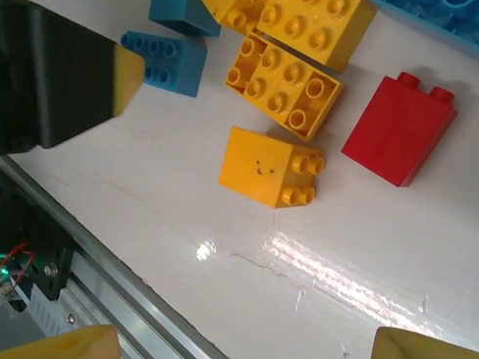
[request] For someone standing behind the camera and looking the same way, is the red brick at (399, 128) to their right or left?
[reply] right
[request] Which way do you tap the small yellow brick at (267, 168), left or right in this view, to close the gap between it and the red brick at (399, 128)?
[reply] right
